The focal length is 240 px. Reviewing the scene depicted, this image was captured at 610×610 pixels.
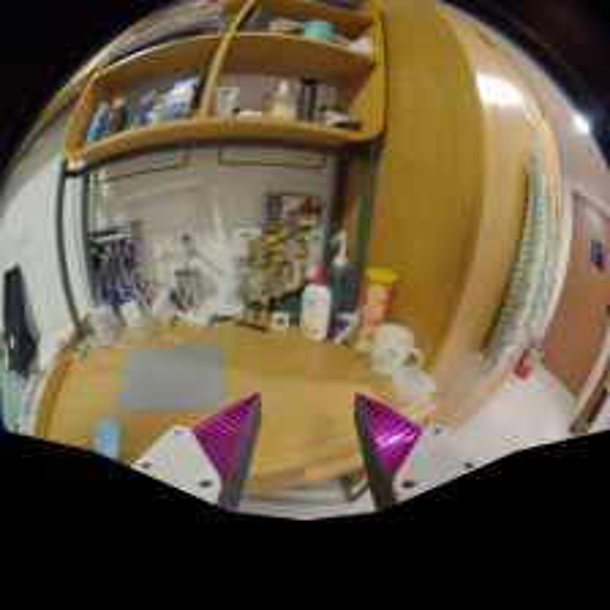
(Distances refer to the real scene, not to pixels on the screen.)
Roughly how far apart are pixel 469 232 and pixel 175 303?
2.442 feet

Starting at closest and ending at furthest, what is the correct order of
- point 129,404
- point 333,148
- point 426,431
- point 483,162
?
point 426,431 < point 483,162 < point 129,404 < point 333,148

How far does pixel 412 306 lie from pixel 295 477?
44.0 cm

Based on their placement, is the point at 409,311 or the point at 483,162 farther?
the point at 409,311

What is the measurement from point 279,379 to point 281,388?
0.99 inches

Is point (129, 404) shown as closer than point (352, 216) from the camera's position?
Yes

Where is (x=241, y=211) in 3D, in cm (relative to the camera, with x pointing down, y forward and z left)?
(-29.8, 70.4, 20.6)

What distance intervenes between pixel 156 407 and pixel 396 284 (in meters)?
0.610

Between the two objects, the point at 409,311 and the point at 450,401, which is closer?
the point at 409,311

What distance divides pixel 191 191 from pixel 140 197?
18.5cm

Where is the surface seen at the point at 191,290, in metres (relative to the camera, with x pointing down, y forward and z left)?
(-0.043, 0.661, 0.342)

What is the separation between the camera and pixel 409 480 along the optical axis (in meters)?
0.062

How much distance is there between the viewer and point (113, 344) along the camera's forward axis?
1.642 feet

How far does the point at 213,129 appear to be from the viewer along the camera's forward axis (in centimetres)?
39.0

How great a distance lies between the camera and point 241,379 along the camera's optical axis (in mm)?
484

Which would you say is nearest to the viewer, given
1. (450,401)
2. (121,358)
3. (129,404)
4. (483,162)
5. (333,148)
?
(483,162)

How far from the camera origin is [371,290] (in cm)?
52.5

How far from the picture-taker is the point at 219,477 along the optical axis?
6.6 cm

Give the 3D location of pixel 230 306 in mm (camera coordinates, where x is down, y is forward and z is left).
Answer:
(7, 733, 239)

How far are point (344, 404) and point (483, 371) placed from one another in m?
0.486

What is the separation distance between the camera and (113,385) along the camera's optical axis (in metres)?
0.385

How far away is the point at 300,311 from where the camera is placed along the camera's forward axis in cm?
71.9

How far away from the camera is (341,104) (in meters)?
0.567
